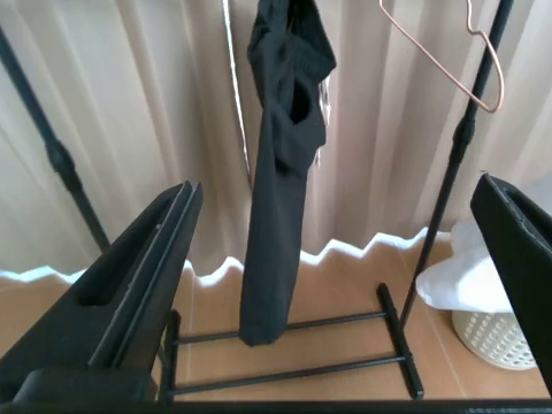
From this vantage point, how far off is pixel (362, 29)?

94.4 centimetres

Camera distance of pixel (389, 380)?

114.7 centimetres

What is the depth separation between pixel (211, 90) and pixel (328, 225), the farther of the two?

45.6 centimetres

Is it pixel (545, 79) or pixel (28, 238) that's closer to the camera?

pixel (545, 79)

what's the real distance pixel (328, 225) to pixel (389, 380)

58.9 centimetres

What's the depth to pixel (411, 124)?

117.2 centimetres

